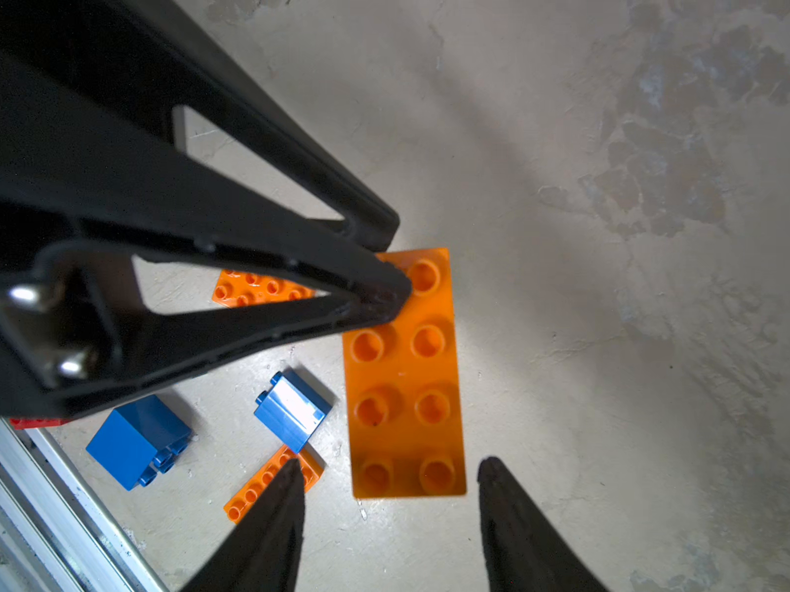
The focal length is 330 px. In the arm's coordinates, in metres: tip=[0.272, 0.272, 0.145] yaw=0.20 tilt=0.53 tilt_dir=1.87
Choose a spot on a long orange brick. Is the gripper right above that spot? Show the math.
Long orange brick: pixel (405, 379)
Where the gripper would land: (395, 471)
Gap right in the picture ≈ 0.002 m
Gap up in the picture ≈ 0.026 m
Picture right, in the arm's axes = (cos(yaw), sin(yaw)) = (cos(0.20), sin(0.20)) = (0.980, 0.199)
Picture up, in the arm's axes = (-sin(yaw), cos(yaw)) = (-0.199, 0.980)
Move = gap right × picture right + gap up × picture up = 0.002 × (0.980, 0.199) + 0.026 × (-0.199, 0.980) = (-0.003, 0.026) m
New position = tip + move = (0.272, 0.272) + (-0.003, 0.026) = (0.269, 0.298) m
Distance to move = √((-0.003)² + 0.026²) = 0.026 m
Lined up (within 0.02 m)? 0.026 ≥ 0.02, so no
